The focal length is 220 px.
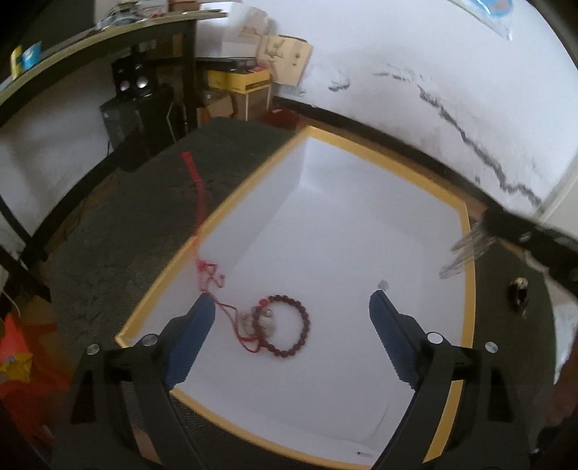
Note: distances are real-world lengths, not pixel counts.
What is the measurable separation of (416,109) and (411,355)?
157.2 centimetres

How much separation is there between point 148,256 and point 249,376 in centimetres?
18.6

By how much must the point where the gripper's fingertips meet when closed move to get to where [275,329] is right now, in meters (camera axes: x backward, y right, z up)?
(-0.082, -0.015, -0.064)

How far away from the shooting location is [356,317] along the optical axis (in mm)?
232

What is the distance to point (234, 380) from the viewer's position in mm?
175

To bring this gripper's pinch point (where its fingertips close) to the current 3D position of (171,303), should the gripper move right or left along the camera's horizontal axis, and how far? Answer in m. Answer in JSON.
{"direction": "left", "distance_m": 0.089}

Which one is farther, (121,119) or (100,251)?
(121,119)

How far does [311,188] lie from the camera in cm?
34.3

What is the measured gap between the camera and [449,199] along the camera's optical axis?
240 mm

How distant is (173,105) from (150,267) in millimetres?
884

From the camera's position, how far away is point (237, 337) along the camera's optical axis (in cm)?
20.1

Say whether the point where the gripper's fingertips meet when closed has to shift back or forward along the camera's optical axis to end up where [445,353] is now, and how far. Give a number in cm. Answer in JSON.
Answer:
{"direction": "back", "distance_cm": 7.6}

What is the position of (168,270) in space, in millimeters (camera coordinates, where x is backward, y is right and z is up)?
(-127, -79, -24)

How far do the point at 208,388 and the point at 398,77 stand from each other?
5.295 feet

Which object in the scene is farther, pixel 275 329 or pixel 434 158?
pixel 434 158

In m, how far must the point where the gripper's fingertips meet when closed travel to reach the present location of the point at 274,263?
0.130

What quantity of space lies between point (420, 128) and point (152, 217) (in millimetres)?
1585

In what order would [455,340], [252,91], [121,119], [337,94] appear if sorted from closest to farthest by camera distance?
1. [455,340]
2. [121,119]
3. [252,91]
4. [337,94]

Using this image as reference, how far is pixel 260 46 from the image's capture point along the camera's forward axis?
3.497 ft

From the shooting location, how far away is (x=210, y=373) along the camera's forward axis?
0.174 metres

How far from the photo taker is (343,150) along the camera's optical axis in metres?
0.276

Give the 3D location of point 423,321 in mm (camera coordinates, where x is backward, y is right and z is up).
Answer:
(-231, 173, -114)

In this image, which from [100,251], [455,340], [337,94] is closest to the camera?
[455,340]

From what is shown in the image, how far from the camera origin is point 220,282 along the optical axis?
226 mm

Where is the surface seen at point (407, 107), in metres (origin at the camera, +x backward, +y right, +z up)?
(-1.137, 0.778, 0.830)

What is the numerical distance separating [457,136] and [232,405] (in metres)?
1.727

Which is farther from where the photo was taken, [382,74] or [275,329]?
[382,74]
